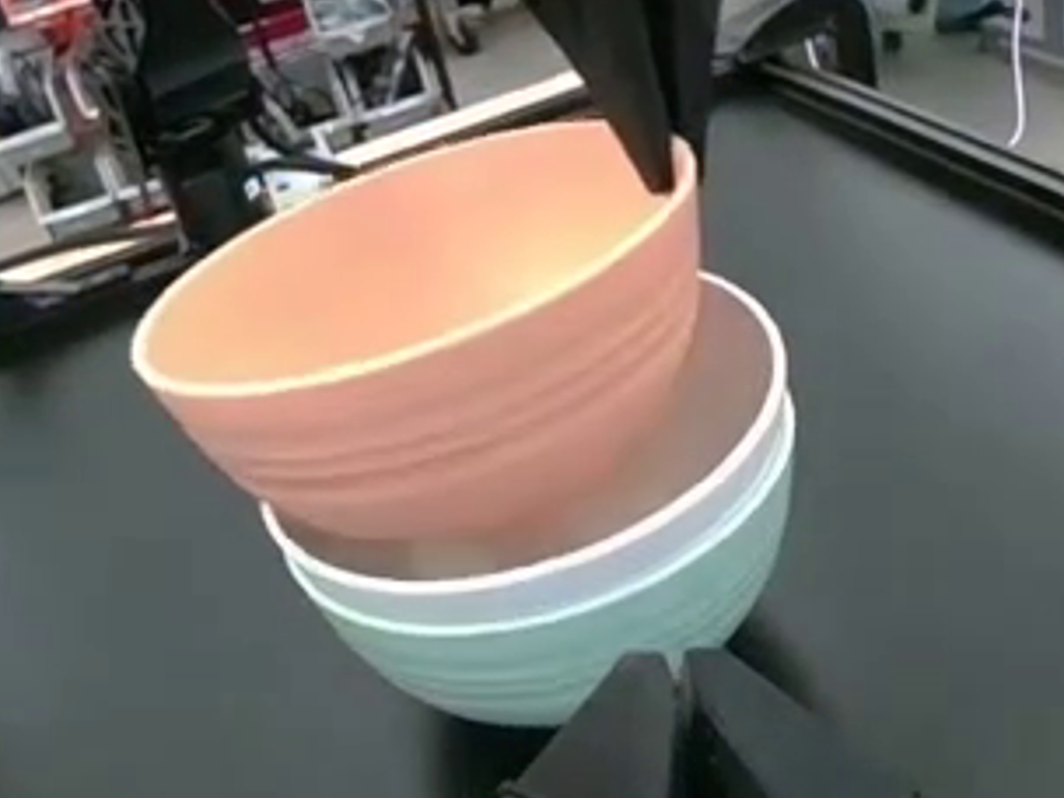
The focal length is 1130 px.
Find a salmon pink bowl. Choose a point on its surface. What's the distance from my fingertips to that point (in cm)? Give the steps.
Where the fingertips would meet: at (675, 691), depth ≈ 10.9 cm
Salmon pink bowl: at (411, 355), depth ≈ 22.8 cm
Ahead = object depth - fingertip depth = 22.8 - 10.9 = 11.9 cm
Right of the fingertips ≈ -4.2 cm
Down from the fingertips ≈ -4.8 cm
Straight-line distance = √(ahead² + right² + down²) = √(11.9² + (-4.2)² + (-4.8)²) = 13.5 cm
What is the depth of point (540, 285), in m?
0.354
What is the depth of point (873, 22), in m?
0.733
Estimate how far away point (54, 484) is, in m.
0.535
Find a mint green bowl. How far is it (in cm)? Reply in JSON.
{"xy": [505, 673], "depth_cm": 27.3}
